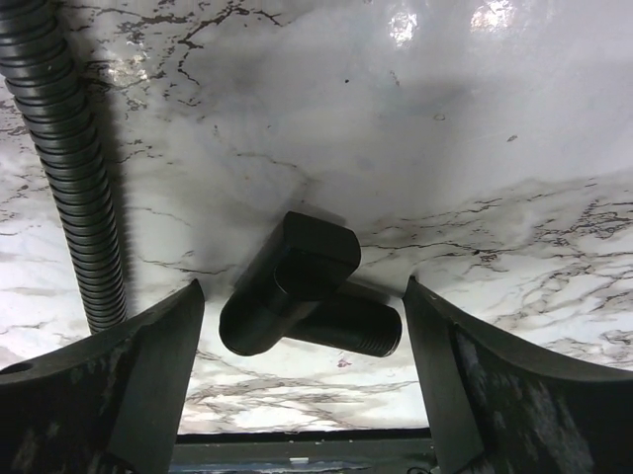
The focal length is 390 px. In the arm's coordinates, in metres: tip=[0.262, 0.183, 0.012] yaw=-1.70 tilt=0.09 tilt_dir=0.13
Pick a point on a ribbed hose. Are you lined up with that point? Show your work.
Ribbed hose: pixel (36, 61)
Where the gripper would land: (303, 290)
Offset right in the image: about -0.051 m
Offset up in the image: about 0.089 m
Image right, in the arm's axes = (cos(yaw), sin(yaw)) = (cos(-1.70), sin(-1.70)) = (-0.129, -0.992)
Image up, in the arm's axes = (-sin(yaw), cos(yaw)) = (0.992, -0.129)
Move = offset right * image right + offset up * image up = -0.051 * (-0.129, -0.992) + 0.089 * (0.992, -0.129) = (0.095, 0.039) m
Goal = tip + move = (0.262, 0.183) + (0.095, 0.039) = (0.357, 0.222) m
Length of the move = sqrt(0.095^2 + 0.039^2) = 0.103 m
Lined up (within 0.02 m)? 0.103 >= 0.02, so no
